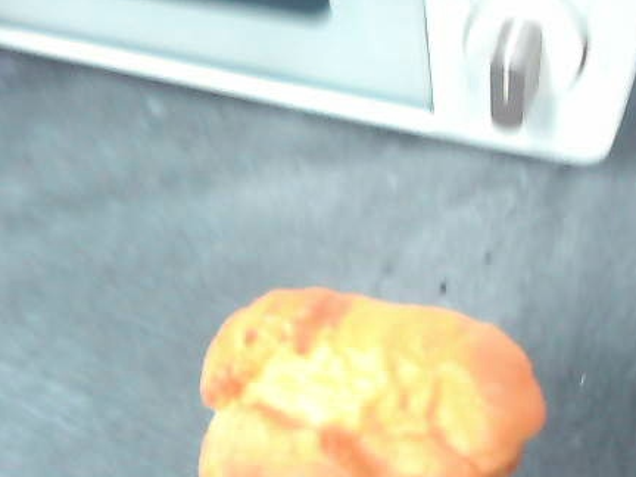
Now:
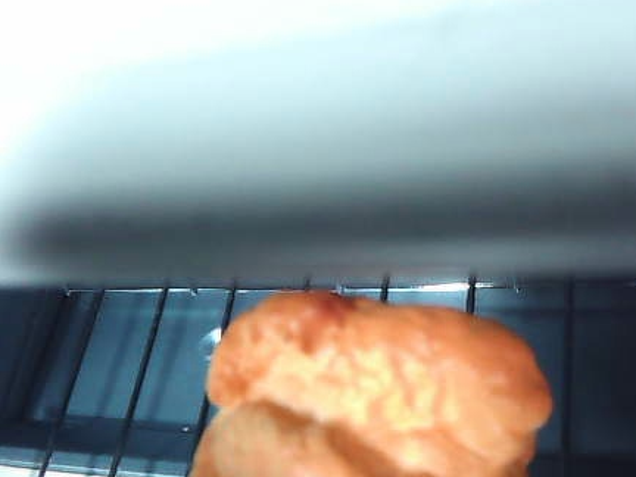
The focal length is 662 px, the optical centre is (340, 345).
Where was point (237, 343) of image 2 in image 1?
moved
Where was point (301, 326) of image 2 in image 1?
moved
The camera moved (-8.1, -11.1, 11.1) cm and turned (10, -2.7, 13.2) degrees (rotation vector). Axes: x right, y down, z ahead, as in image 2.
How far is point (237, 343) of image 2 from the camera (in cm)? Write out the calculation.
Same point in image 1: it moved, so can't triangulate
Estimated depth ≈ 9.4 cm
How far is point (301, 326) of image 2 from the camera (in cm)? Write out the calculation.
Same point in image 1: it moved, so can't triangulate
Estimated depth ≈ 9.2 cm
